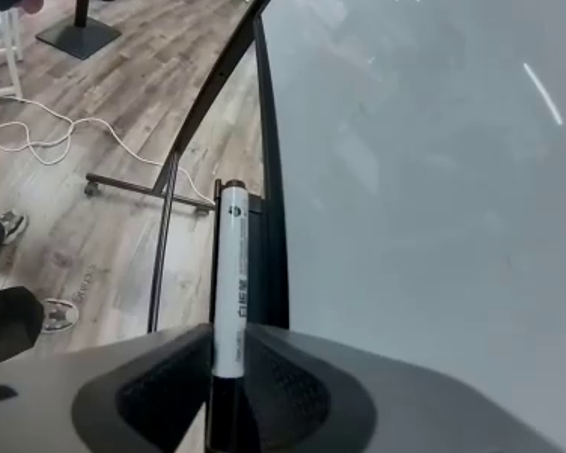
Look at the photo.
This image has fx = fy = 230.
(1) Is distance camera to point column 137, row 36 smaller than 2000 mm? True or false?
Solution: true
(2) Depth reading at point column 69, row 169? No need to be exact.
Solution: 663 mm
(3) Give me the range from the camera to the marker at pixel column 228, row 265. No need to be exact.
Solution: 123 mm
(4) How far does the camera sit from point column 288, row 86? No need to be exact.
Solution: 189 mm
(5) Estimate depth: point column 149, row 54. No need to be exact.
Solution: 1073 mm
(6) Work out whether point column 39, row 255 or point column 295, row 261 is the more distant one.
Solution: point column 39, row 255
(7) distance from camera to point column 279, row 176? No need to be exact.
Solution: 175 mm
